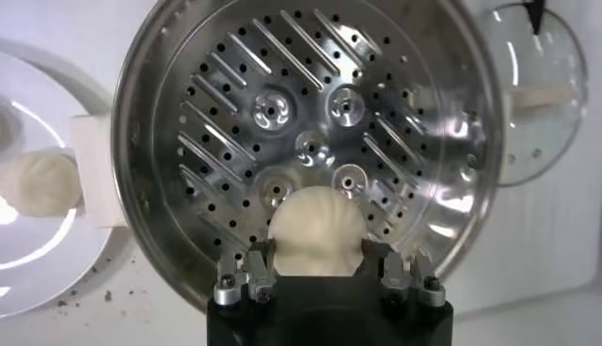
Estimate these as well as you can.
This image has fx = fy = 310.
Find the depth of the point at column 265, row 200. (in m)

0.300

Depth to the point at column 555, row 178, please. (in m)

0.555

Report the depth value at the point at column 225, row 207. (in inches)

11.6

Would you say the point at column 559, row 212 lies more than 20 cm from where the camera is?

Yes

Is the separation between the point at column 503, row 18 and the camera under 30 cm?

No

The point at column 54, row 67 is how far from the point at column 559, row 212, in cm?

82.7

